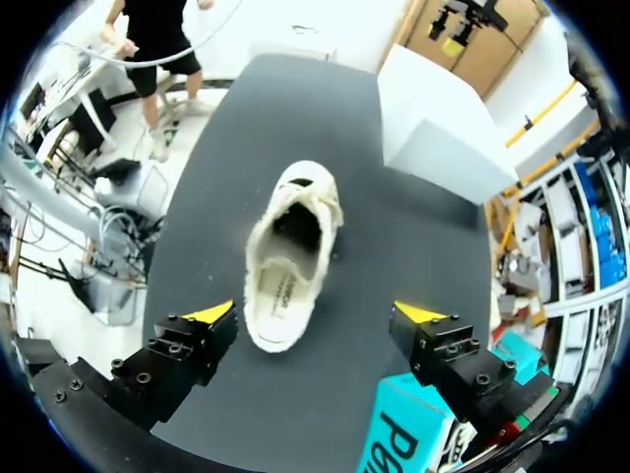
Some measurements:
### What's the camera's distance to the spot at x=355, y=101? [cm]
43.2 centimeters

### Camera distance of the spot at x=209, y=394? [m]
0.208 meters

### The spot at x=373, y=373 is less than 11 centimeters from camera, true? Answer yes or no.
no

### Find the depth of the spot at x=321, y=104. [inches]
16.0 inches

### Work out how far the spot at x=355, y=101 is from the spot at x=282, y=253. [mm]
424 millimeters

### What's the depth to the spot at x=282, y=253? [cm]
23.0 centimeters

